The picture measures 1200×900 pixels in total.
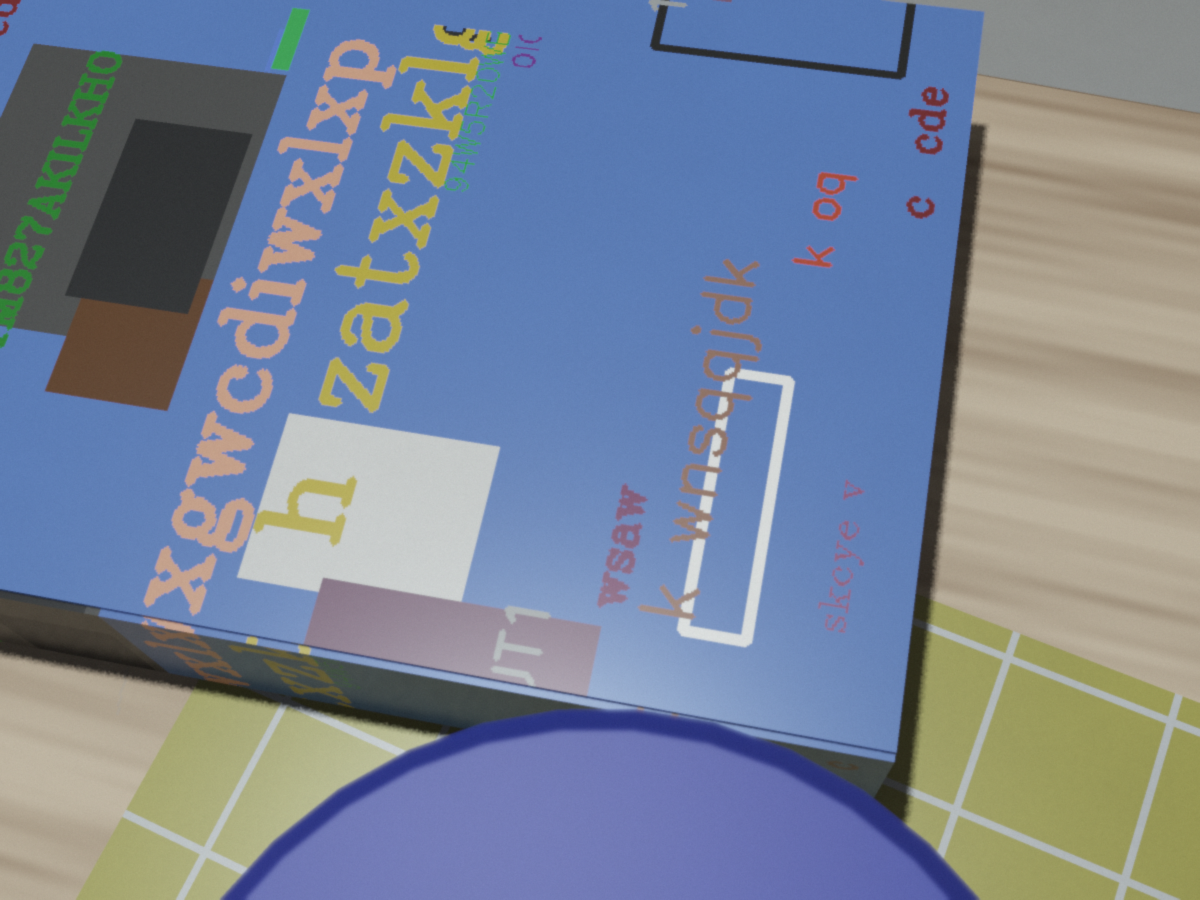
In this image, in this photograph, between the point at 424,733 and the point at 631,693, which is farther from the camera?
the point at 424,733

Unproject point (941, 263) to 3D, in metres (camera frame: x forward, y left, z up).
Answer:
(0.206, -0.049, 0.027)

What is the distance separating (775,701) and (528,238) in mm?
77

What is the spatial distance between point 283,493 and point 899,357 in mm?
87

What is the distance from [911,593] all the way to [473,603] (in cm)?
5.7

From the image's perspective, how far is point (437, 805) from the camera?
3.83 inches

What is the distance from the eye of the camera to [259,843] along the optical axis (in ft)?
0.682

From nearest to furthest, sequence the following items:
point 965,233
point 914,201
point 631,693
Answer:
point 631,693
point 914,201
point 965,233

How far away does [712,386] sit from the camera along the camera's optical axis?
0.658 ft

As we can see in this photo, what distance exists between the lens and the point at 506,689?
186mm

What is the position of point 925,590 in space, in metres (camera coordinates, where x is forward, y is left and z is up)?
(0.218, -0.049, -0.021)

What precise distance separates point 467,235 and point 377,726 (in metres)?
0.074

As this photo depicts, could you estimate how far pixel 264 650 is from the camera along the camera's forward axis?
192mm

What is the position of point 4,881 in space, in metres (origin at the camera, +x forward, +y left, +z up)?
(0.208, 0.086, -0.062)

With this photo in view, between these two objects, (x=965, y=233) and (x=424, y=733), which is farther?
(x=965, y=233)

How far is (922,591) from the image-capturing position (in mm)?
218

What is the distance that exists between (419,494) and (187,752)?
0.056 metres

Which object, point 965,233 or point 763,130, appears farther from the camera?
point 965,233

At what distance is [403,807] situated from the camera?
0.097 meters

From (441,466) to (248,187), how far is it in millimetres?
57

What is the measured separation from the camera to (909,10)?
0.225 m

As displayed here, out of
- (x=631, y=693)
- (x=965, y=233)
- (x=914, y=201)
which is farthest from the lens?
(x=965, y=233)

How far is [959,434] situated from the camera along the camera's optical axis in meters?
0.228
